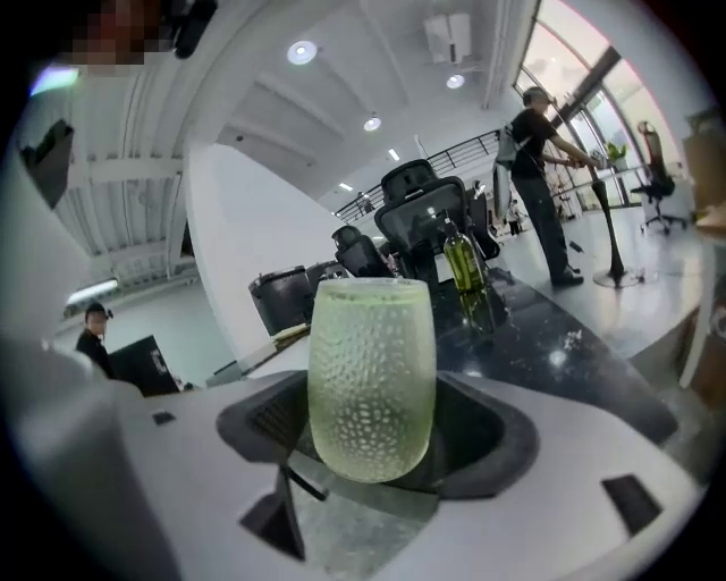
* **the cup at (372,381) depth:** 7 cm
* **depth at the surface at (397,319):** 7 cm
* **sensor-to-surface at (306,311) distance:** 153 cm
